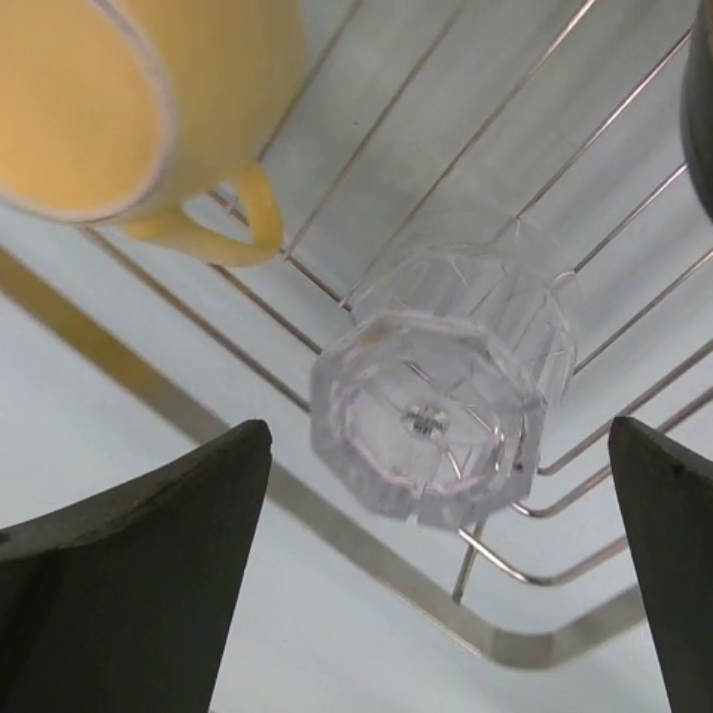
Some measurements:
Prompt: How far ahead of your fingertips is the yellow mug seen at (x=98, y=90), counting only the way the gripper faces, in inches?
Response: 1.4 in

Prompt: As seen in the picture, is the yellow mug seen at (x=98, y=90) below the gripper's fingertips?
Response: No

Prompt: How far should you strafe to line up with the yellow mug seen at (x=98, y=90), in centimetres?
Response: Left by 6.9 cm

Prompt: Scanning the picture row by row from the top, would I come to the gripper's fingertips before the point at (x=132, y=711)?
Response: Yes

